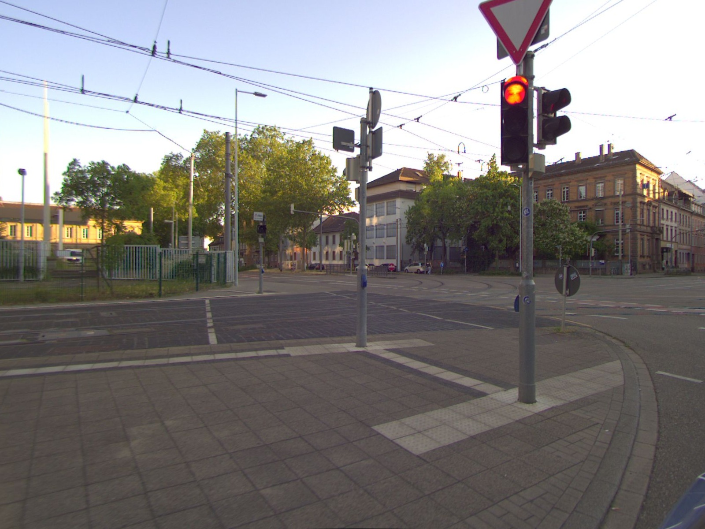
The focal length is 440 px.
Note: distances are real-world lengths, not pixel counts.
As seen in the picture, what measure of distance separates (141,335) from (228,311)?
3535 mm

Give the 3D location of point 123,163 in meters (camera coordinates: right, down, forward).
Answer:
(-9.34, -3.97, 18.00)

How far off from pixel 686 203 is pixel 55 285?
312 feet

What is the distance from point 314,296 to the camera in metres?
16.5

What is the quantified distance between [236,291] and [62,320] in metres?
8.59

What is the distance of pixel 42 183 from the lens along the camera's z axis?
29202 millimetres

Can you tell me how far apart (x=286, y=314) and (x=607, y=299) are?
36.5ft

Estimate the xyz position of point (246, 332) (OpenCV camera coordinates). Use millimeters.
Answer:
(-1934, 1198, 8051)

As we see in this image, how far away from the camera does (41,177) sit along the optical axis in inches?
1151

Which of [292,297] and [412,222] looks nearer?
[292,297]

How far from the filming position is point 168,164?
211ft

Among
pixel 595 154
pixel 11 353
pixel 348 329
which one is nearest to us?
pixel 11 353

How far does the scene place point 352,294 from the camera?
1739cm

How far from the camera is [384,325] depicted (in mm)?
9201

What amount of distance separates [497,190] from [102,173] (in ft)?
142

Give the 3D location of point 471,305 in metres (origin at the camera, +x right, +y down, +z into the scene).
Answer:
(3.58, 1.19, 13.05)

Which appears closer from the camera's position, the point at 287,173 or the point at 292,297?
the point at 292,297

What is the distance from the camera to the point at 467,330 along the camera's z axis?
8288mm

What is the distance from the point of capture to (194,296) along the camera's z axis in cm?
1656

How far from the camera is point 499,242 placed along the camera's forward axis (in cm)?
5143

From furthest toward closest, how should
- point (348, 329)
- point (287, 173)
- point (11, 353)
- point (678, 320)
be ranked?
point (287, 173), point (678, 320), point (348, 329), point (11, 353)

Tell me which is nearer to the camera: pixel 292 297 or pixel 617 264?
pixel 292 297

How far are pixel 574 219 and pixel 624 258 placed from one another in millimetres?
11129
